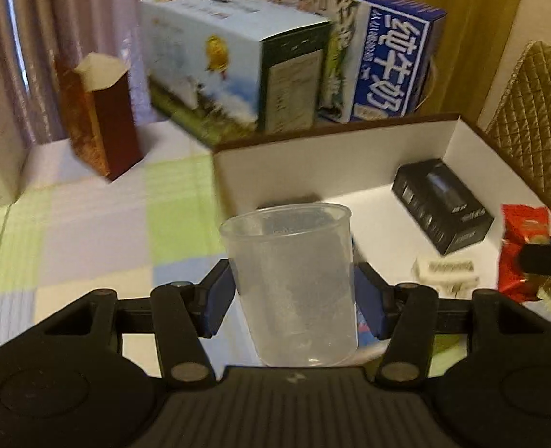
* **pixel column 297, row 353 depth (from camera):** 13.8 centimetres.
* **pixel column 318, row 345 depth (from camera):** 13.8 centimetres.
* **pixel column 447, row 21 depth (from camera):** 60.7 centimetres.
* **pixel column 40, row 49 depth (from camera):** 98.2 centimetres.
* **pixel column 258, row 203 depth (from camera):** 43.0 centimetres.
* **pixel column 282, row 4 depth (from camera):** 50.8 centimetres.
